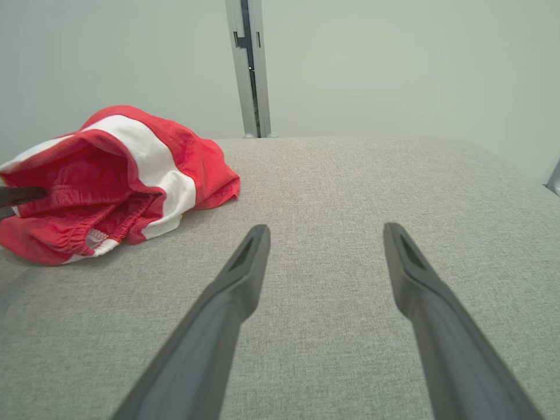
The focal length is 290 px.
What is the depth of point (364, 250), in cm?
26.4
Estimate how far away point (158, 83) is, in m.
0.756
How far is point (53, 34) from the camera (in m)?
0.667
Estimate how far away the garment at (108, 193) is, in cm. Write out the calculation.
Actual size ≈ 10.2 cm
Opposite edges: (77, 130), (134, 243)
Apparent size = √((134 - 77)² + (243 - 130)²) = 127 px
Distance from the camera = focal length · actual size / apparent size = 290 · 10.2 / 127 = 23.3 cm
